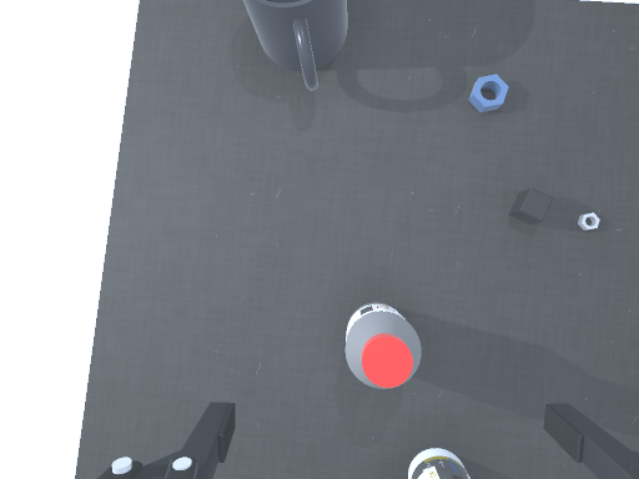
[request] The bottle located at (383, 347): how far in front of the fingers, along the direction the hand points?
a: 38 inches b: 4 inches c: 9 inches d: 18 inches
[reply] b
[request] Please report the left/right offset of the nut located at (494, 86) from the gripper.
a: 5 inches left b: 5 inches right
[reply] b
[request] Across and up/down, how far is the mug from where the TCP is pointing?
a: 1 inch left / 8 inches down b: 1 inch right / 8 inches down c: 1 inch left / 8 inches up d: 1 inch right / 8 inches up
[reply] c
[request] Where is the nut located at (593, 221) vertically relative to where my hand is pointing, in the wrist camera image?
a: 2 inches down b: 2 inches up
[reply] b
[request] how far are the fingertips from the spot at pixel (167, 130)?
a: 25 inches b: 13 inches
[reply] b
[request] Compute the displacement from the fingertips to the spot at pixel (247, 58) in the end-effector frame.
a: 3 inches right / 8 inches down / 11 inches forward b: 3 inches left / 8 inches up / 11 inches forward c: 3 inches left / 8 inches down / 11 inches forward d: 3 inches right / 8 inches up / 11 inches forward
[reply] b
[request] how much further forward from the gripper tips to the nut located at (494, 86)
a: 31 inches b: 58 inches c: 9 inches d: 17 inches
[reply] c
